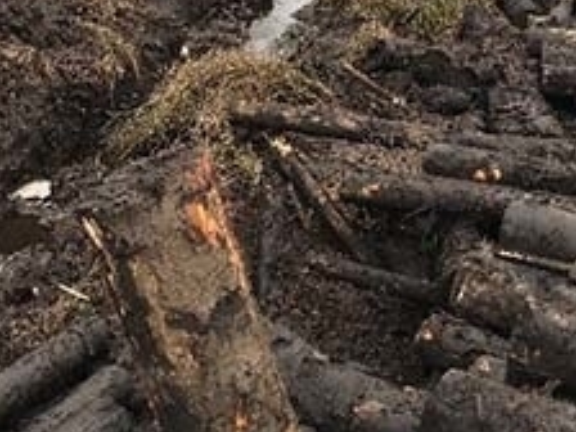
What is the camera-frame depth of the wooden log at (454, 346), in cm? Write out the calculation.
Edges: (412, 340), (507, 355)
Actual span across the view ≈ 38.8 cm
Span in the image = √((507 − 412)² + (355 − 340)²) = 96 px
Focal length ≈ 1170 px
Depth = focal length × actual span / span in the image = 1170 × 38.8 / 96 = 472.9 cm
